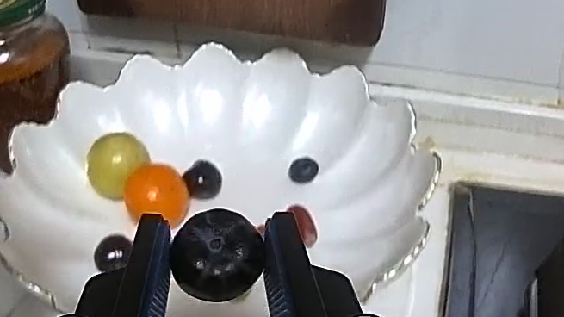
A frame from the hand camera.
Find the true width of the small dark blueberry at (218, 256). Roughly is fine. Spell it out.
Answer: two centimetres
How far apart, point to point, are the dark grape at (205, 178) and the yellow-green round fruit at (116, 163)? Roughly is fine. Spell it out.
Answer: six centimetres
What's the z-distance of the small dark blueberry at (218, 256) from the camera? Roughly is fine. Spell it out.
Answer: twelve centimetres
